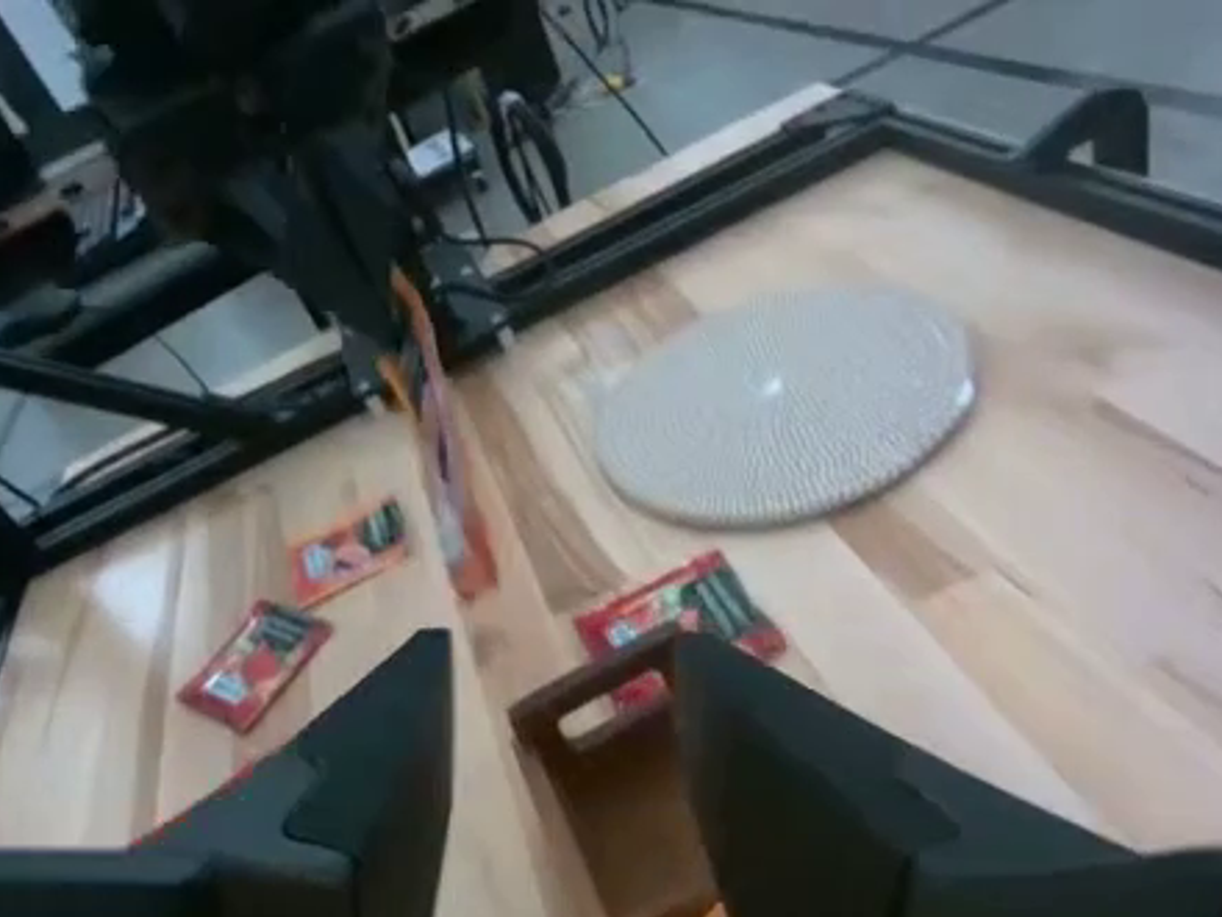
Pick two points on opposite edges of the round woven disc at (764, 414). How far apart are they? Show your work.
Real size: about 19.0 cm
Edge pixels: (604, 468), (967, 346)
Size in pixels = sqrt((967 - 604)^2 + (468 - 346)^2) = 383 px
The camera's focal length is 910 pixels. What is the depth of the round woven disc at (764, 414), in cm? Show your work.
Depth = focal length * real size / size in pixels = 910 * 19.0 / 383 = 45.1 cm
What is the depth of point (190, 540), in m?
0.633
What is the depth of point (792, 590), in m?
0.387
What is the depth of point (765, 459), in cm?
44.5
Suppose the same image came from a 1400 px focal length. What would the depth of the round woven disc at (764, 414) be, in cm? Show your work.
Depth = focal length * real size / size in pixels = 1400 * 19.0 / 383 = 69.5 cm
